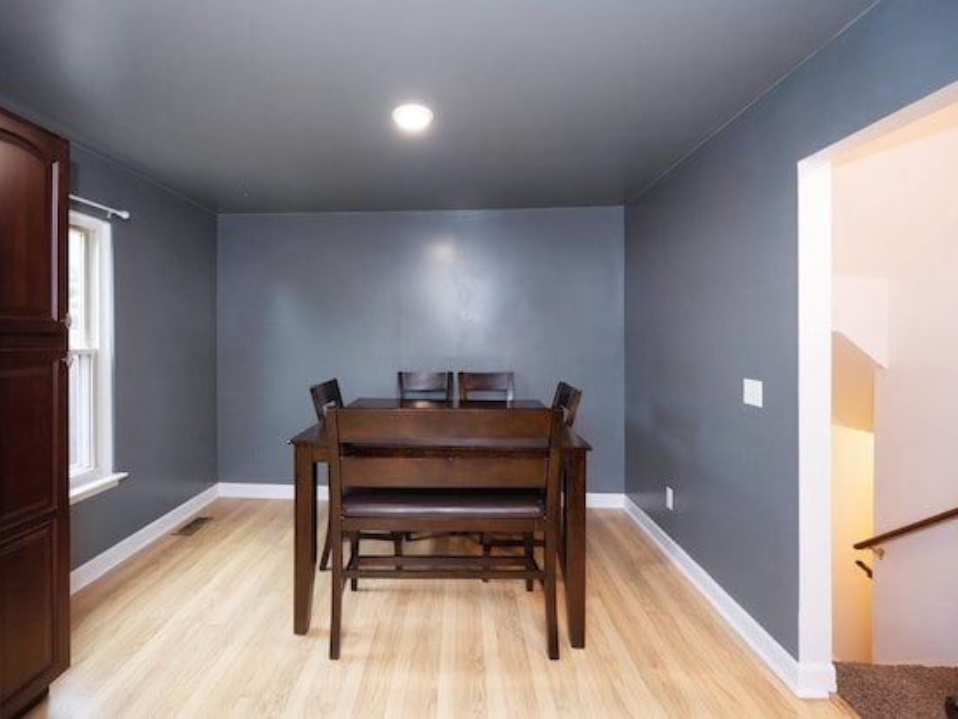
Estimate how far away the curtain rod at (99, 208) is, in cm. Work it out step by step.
Edge pixels: (68, 198), (130, 217)
Real size ≈ 36.3 cm
Apparent size = √((130 - 68)² + (217 - 198)²) = 65 px
Focal length ≈ 470 px
Depth = focal length × real size / apparent size = 470 × 36.3 / 65 = 262.5 cm
